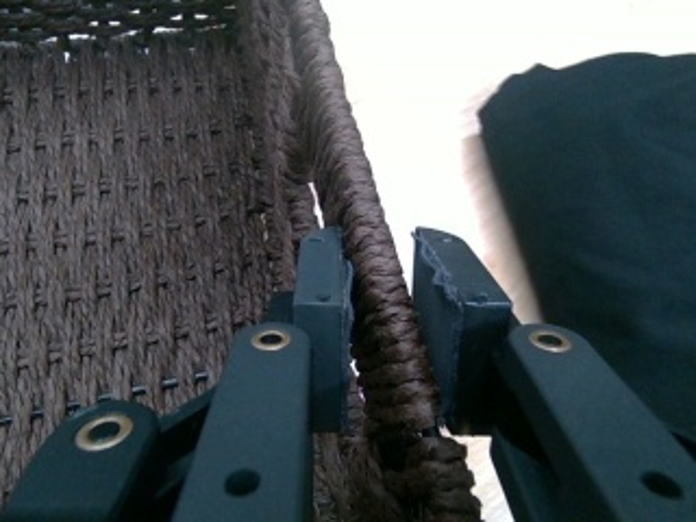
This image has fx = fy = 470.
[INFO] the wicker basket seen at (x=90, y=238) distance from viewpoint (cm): 20.0
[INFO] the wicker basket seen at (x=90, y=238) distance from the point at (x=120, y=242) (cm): 1.2
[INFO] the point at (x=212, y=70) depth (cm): 24.1
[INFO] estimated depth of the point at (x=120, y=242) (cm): 20.3
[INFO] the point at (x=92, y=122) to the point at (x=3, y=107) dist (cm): 4.1
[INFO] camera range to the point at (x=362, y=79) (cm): 27.2
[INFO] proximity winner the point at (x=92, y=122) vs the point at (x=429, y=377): point at (x=429, y=377)
